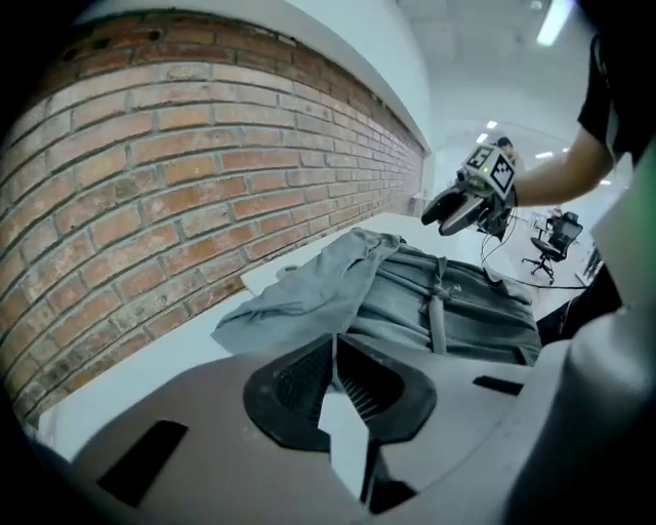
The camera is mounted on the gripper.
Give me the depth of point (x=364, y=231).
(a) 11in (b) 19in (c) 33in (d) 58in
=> b
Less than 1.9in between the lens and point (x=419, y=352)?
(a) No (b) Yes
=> a
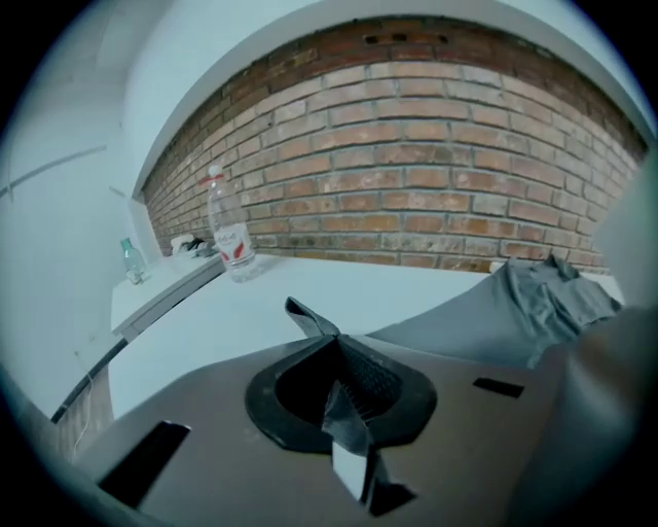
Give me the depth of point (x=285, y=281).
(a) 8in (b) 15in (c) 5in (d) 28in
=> b
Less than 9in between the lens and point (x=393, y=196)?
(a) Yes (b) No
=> b
